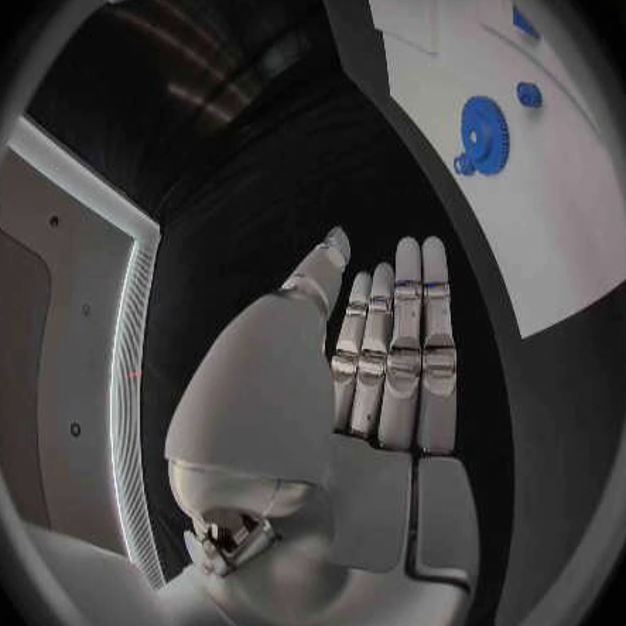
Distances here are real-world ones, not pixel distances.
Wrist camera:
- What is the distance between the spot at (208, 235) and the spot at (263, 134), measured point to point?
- It comes to 0.603 m.
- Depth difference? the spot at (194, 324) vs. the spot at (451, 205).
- I'd say 0.630 m.
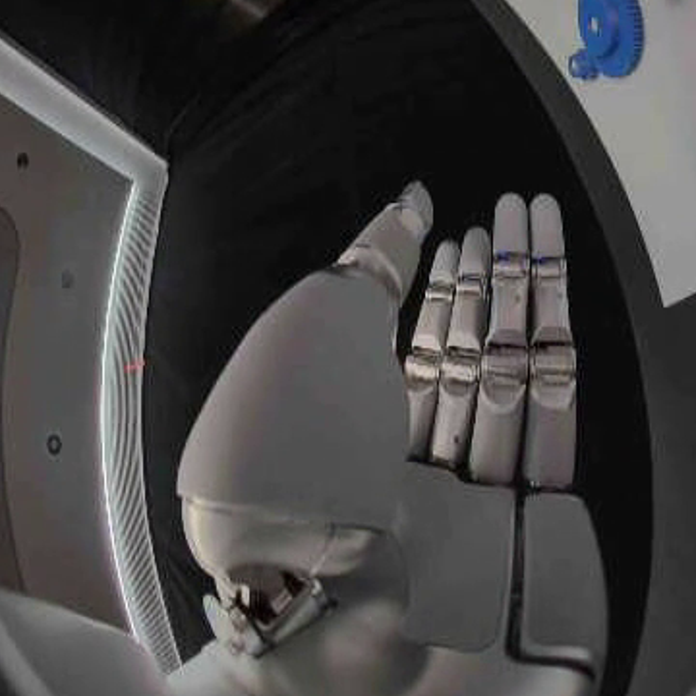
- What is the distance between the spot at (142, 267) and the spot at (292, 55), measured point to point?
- It comes to 1.190 m.
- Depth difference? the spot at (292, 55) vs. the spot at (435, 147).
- I'd say 0.296 m.
